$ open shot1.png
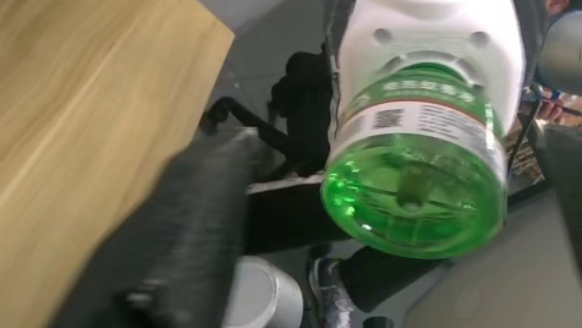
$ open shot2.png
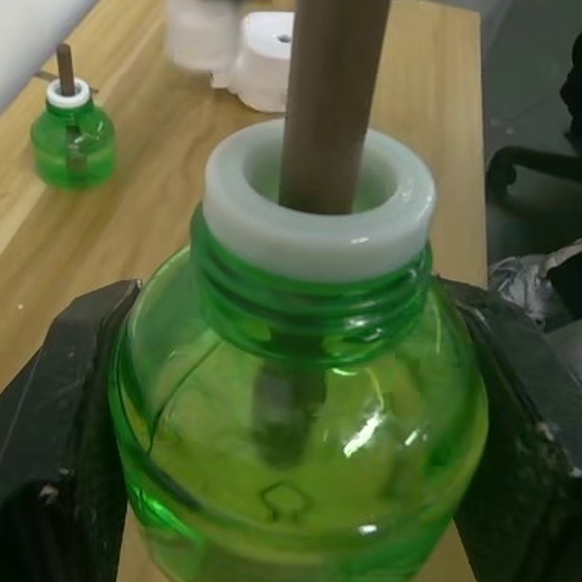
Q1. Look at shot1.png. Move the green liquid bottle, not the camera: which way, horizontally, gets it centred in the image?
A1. left

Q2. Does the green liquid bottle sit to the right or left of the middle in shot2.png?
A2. left

